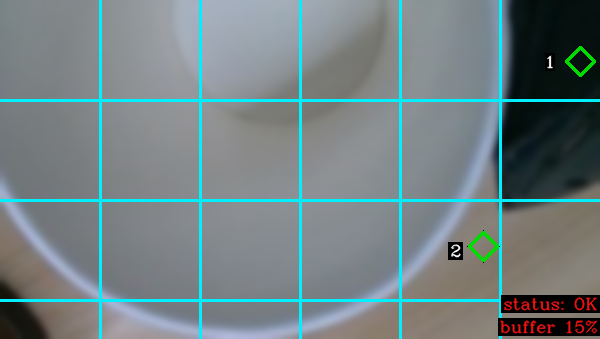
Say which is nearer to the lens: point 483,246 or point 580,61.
Point 580,61
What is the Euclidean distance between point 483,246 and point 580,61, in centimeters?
12 centimetres
